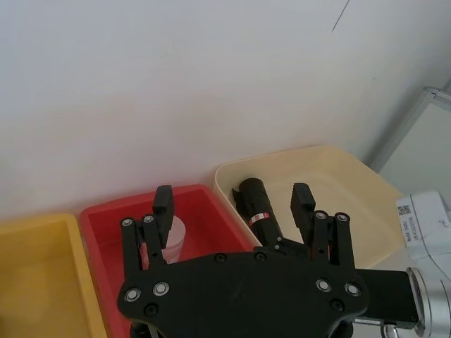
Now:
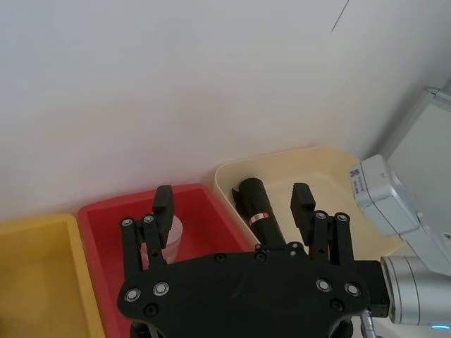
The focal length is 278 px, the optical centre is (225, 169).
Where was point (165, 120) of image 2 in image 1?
[165, 121]
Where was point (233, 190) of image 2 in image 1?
[233, 190]
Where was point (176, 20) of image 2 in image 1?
[176, 20]
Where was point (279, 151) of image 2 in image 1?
[279, 151]
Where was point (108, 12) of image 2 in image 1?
[108, 13]
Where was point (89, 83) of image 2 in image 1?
[90, 83]
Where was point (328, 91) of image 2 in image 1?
[328, 91]
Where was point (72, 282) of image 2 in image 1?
[74, 282]
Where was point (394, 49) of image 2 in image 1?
[394, 49]
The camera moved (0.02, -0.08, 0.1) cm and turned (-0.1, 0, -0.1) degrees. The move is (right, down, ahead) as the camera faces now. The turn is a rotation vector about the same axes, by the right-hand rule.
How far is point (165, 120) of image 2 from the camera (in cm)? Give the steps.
Match in image 1: (165, 121)
Lens distortion: small
With the camera's turn undone = (165, 121) rotated by (0.1, 0, 0.1) degrees = (165, 120)
Parallax in x = 165 - 165 = 0 px, too small to triangulate
Depth by eye ≈ 35.4 cm
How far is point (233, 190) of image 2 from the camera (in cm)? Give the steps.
Match in image 1: (233, 190)
Lens distortion: small
With the camera's turn undone = (233, 190) rotated by (0.1, 0, 0.1) degrees = (233, 190)
Parallax in x = 233 - 233 = 0 px, too small to triangulate
Depth by eye ≈ 51.8 cm
